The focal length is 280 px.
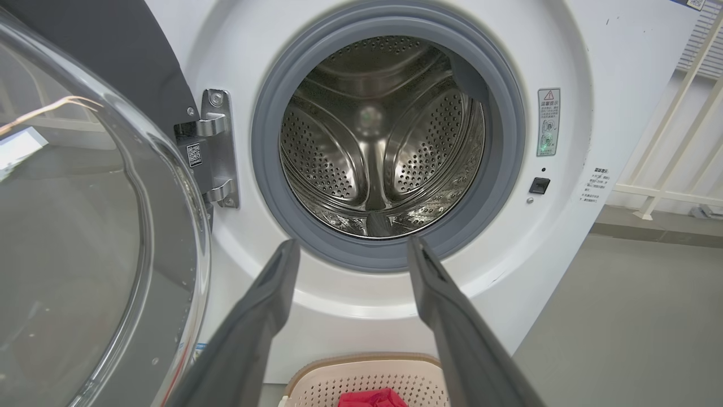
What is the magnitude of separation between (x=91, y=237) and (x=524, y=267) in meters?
0.453

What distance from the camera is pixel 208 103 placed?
27.4 cm

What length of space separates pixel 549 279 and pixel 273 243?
39.0 cm

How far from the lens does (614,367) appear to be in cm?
60.6

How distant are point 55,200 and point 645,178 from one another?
5.415ft

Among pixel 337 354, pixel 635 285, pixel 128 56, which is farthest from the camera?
pixel 635 285

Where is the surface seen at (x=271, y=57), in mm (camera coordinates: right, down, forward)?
(-87, -136, 265)

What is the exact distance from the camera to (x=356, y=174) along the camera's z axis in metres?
0.659

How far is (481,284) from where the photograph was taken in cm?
39.3

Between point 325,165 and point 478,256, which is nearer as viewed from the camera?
point 478,256

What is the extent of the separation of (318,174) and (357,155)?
0.331ft

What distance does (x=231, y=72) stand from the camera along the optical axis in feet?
0.879

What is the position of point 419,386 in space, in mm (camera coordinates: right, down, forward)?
(99, 317, 455)

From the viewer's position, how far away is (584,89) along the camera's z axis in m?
0.281

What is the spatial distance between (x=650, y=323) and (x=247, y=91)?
3.779ft

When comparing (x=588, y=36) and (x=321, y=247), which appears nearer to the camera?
(x=588, y=36)

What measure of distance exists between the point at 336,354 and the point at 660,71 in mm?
548

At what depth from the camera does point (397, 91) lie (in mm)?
566

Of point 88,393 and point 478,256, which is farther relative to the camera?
point 478,256

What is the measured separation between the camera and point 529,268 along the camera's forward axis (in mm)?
377

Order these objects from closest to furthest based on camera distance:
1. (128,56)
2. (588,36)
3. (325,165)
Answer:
(128,56), (588,36), (325,165)

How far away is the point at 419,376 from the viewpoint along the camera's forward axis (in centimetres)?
45.0

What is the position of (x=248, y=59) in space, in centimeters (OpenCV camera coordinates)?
(-10.9, -13.4, 26.4)
